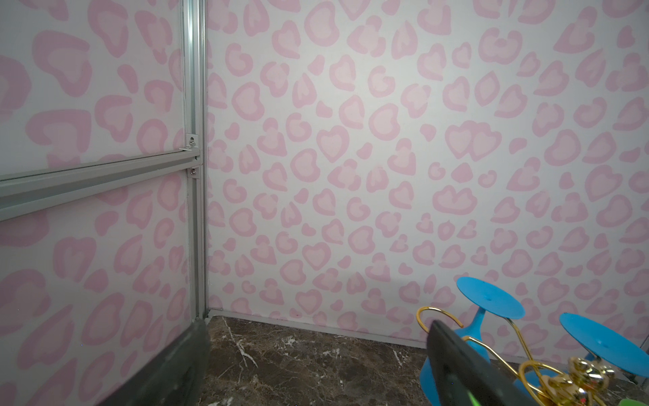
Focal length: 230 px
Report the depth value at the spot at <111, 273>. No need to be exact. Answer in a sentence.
The range from the camera to the spot at <111, 273> is 0.36 metres.
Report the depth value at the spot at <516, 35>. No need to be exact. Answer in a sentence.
The range from the camera to the spot at <516, 35> is 0.45 metres.
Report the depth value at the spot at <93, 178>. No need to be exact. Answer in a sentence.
The range from the camera to the spot at <93, 178> is 0.28 metres.
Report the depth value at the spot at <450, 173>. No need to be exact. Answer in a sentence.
The range from the camera to the spot at <450, 173> is 0.52 metres.
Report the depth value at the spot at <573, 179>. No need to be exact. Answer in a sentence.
The range from the camera to the spot at <573, 179> is 0.51 metres.
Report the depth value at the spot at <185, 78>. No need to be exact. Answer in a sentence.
The range from the camera to the spot at <185, 78> is 0.45 metres.
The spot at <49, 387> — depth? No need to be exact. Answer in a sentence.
The photo places the spot at <49, 387> at a depth of 0.29 metres.
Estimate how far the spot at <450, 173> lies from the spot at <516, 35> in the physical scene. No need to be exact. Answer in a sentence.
The straight-line distance between the spot at <516, 35> and the spot at <450, 173> is 0.27 metres.
